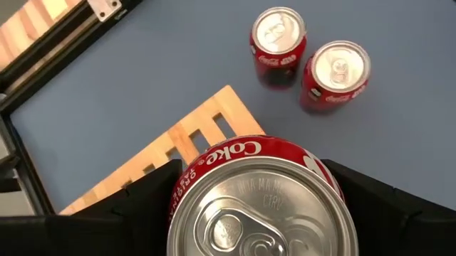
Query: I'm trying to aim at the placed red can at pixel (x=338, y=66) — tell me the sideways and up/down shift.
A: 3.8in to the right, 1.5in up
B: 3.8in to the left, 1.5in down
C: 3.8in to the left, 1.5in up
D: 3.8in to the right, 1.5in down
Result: A
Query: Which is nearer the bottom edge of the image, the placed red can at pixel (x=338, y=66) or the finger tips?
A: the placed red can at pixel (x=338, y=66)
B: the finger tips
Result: B
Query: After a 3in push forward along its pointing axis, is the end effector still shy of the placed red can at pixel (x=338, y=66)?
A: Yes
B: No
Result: A
